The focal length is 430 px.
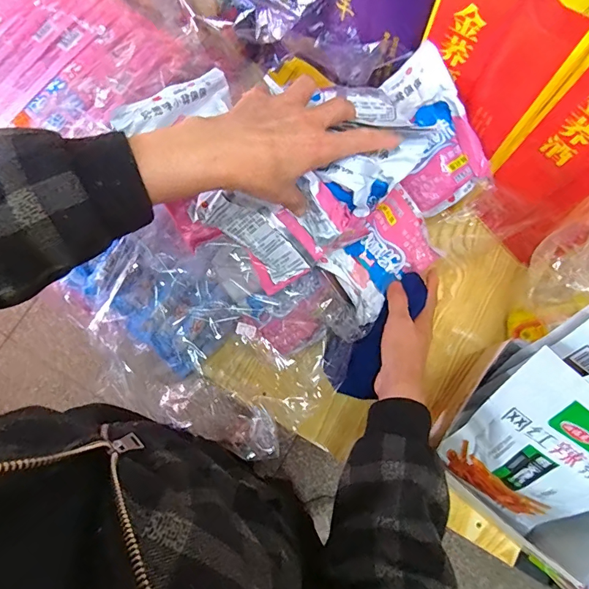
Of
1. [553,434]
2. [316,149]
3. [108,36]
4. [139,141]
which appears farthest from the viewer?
[108,36]

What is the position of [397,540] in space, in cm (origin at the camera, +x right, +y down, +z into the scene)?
(8.2, 19.6, 33.9)

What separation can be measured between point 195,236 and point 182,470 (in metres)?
0.25

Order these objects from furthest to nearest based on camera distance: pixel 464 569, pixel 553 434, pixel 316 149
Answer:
pixel 464 569 > pixel 553 434 > pixel 316 149

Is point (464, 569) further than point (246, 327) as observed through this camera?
Yes

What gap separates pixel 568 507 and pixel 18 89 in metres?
0.75

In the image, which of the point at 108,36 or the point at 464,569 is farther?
the point at 464,569

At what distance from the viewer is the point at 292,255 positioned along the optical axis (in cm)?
44.9

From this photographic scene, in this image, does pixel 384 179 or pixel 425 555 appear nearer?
pixel 425 555

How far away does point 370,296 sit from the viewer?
0.49 m

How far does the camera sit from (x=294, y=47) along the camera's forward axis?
47.5 centimetres

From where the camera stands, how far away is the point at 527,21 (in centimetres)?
35.5

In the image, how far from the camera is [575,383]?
1.158 feet

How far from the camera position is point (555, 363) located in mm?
362

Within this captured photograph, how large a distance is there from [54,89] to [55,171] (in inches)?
12.21

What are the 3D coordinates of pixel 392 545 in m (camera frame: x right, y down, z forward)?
(0.079, 0.201, 0.341)

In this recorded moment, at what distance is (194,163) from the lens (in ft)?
0.94

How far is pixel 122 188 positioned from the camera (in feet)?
0.93

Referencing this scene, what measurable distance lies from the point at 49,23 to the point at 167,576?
0.59m

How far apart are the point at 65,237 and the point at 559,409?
0.42m

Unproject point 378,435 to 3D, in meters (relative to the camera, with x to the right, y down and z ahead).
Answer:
(0.078, 0.130, 0.393)

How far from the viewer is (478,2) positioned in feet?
1.24

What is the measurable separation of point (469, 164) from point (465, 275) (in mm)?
167
